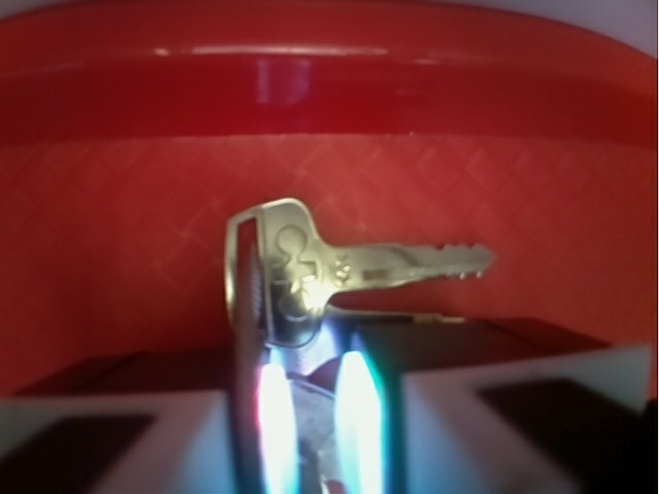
**Question:** Estimate depth: the surface at (331, 214).
**Answer:** Around 67mm.

**Question:** Can you see a silver key? Reply YES or NO.
**Answer:** YES

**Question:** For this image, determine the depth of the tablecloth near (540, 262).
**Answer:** The camera can't see the tablecloth from here.

**Question:** How much distance separates the camera from the surface at (607, 162)?
**Answer:** That's 76mm.

